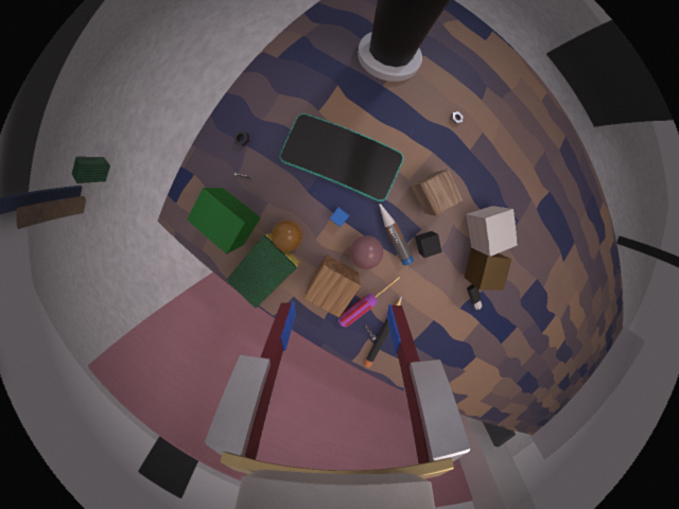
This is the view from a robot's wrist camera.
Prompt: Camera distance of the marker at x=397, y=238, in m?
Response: 0.280 m

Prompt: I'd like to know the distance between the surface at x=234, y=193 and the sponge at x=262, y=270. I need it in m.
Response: 0.117 m

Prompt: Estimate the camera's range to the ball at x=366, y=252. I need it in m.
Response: 0.260 m

